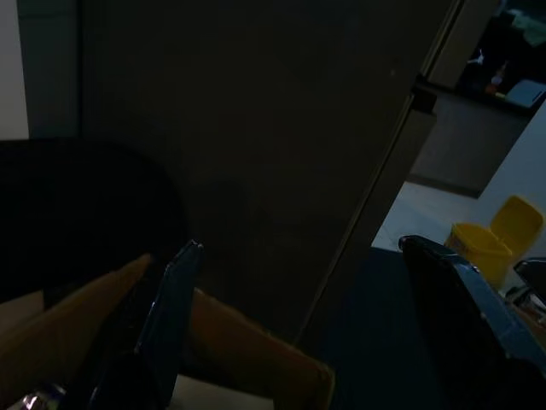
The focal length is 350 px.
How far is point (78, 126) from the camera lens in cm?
51.2

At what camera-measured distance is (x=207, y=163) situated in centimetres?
56.0

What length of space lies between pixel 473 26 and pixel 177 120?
0.441m

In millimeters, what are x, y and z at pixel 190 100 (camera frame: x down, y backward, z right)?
(-150, -513, -127)

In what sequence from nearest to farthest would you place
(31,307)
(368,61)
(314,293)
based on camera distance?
1. (31,307)
2. (368,61)
3. (314,293)

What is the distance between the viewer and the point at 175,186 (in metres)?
0.573

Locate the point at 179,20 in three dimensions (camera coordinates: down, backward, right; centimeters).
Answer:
(-24.2, -46.2, -13.0)

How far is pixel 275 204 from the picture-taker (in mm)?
605

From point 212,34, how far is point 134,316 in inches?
18.73

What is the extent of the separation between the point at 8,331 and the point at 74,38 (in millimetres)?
358

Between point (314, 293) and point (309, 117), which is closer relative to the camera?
point (309, 117)

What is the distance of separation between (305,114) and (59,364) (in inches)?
17.75

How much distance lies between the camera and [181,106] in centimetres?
51.6

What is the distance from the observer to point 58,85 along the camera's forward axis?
0.428 m

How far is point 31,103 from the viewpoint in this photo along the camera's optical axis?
0.399 m

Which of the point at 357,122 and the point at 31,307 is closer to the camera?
the point at 31,307

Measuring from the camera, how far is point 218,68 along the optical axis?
19.41 inches
